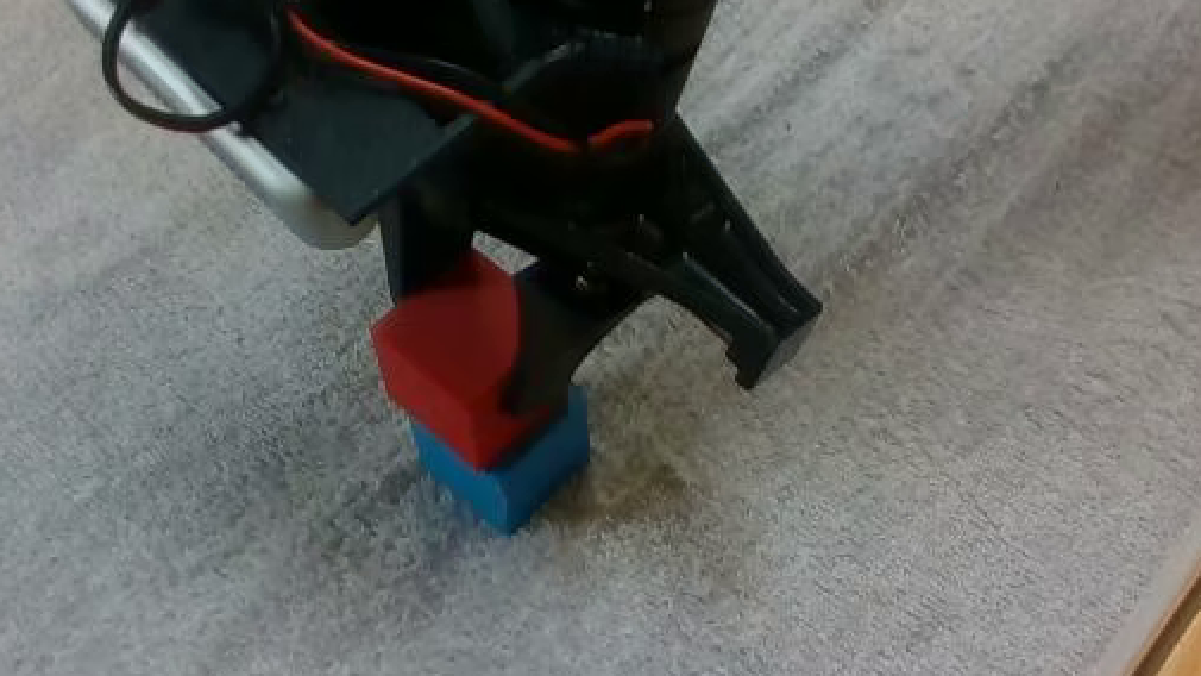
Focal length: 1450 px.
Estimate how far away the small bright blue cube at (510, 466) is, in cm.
44.5
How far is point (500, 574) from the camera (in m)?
0.44
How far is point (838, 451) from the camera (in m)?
0.45
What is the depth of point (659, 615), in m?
0.43
